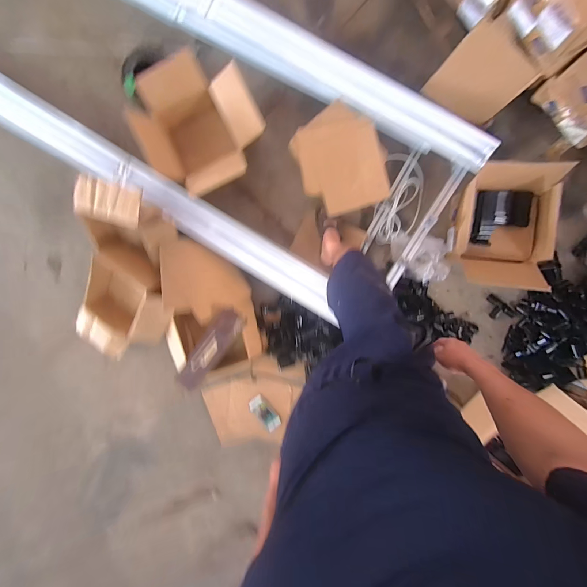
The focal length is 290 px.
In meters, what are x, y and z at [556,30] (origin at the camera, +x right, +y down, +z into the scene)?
(0.755, -0.757, 0.843)

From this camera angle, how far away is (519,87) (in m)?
1.079

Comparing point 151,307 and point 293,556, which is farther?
point 151,307

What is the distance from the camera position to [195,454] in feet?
5.072

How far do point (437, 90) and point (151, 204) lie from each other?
49.13 inches

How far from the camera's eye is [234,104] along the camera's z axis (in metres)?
1.226

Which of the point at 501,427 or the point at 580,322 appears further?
the point at 580,322

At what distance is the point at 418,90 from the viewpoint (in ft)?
3.882

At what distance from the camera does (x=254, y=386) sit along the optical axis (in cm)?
142.6

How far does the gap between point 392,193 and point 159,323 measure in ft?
3.876

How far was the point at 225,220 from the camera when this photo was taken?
4.048 ft

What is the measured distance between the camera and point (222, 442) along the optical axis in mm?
1494

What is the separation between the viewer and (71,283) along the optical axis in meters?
1.563

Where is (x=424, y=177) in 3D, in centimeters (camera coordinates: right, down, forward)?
(55.0, -48.6, 123.1)

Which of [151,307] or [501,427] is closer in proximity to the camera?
[501,427]

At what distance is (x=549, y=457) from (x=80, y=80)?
2.107 metres

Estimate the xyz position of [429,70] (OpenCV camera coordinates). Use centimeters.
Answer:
(54.0, -88.6, 116.7)

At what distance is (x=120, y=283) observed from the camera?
1.368m

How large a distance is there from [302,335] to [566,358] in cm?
105.7

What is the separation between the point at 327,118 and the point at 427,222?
56.6 centimetres

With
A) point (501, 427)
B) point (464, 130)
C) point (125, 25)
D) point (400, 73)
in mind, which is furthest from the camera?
point (125, 25)

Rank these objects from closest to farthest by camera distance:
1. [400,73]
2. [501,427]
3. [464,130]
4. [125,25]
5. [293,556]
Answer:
1. [293,556]
2. [501,427]
3. [464,130]
4. [400,73]
5. [125,25]

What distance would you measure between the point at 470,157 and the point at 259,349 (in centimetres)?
115.0
